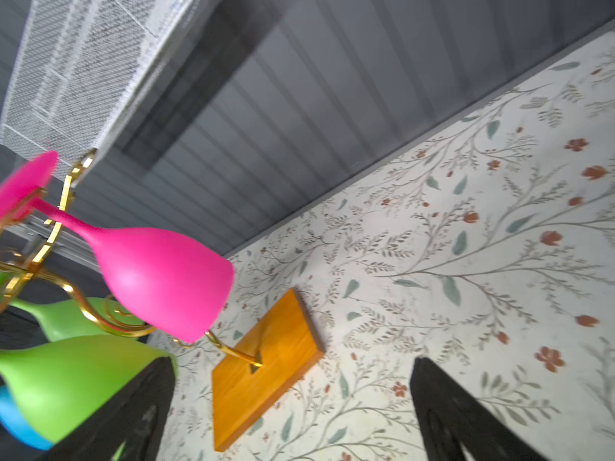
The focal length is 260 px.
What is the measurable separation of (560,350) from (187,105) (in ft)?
1.84

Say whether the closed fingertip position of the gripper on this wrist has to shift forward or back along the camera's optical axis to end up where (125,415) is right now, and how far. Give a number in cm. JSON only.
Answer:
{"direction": "back", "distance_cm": 2.8}

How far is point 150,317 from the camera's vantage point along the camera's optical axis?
0.22 meters

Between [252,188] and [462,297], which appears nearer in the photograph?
[462,297]

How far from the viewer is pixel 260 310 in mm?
496

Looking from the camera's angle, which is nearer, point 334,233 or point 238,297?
point 334,233

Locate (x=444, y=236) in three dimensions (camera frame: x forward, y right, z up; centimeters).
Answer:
(33.1, 16.8, -0.7)

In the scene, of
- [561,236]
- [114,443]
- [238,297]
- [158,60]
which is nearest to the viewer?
[114,443]

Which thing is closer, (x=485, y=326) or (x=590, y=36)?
(x=485, y=326)

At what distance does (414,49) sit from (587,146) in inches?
9.27

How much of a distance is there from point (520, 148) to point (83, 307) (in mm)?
524

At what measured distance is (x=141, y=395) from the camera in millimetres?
74

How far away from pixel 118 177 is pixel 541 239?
0.74 meters

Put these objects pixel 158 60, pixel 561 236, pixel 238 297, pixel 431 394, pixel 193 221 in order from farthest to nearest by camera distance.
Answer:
pixel 193 221 > pixel 238 297 > pixel 158 60 > pixel 561 236 > pixel 431 394

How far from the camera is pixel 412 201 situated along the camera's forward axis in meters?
0.39

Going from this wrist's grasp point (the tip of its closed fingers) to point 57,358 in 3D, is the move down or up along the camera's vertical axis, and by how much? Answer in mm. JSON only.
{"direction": "down", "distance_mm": 44}

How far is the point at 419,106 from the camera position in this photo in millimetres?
444

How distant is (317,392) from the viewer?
33.4 cm

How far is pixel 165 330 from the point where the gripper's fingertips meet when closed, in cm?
18.4

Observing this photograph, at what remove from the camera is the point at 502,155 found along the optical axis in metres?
0.34

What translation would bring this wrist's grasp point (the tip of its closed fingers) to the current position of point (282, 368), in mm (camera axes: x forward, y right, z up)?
(268, -30, -132)

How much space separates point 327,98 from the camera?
43.4 centimetres

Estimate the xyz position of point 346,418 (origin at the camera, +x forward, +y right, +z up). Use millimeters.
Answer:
(297, 42, -197)

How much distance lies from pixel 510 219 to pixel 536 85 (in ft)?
0.65

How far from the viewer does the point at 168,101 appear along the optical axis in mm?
442

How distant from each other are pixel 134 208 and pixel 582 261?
2.622 ft

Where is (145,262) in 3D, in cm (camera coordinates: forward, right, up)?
(20.6, -13.4, -2.5)
